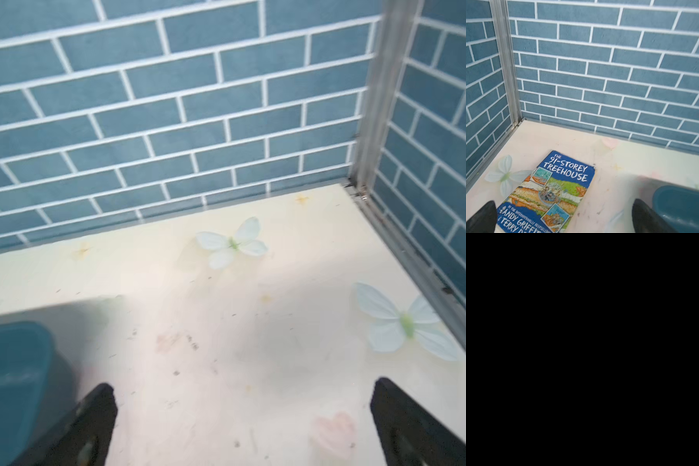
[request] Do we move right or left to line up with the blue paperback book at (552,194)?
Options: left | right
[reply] left
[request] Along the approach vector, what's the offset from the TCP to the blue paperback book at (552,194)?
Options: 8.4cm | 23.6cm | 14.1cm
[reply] 14.1cm
